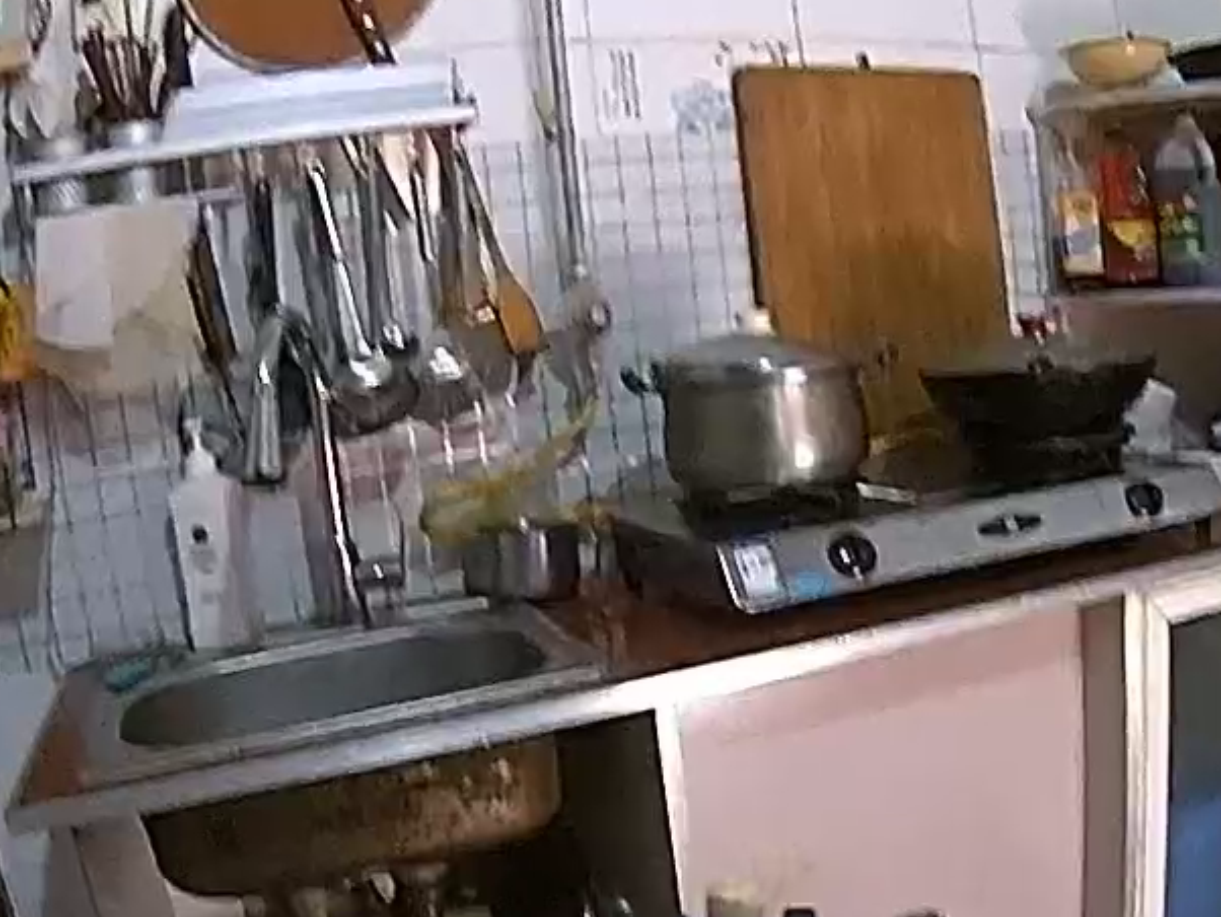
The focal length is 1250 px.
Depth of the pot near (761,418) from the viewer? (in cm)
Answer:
The pot near (761,418) sits about 138 cm away.
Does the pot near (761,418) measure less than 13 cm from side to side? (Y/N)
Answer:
N
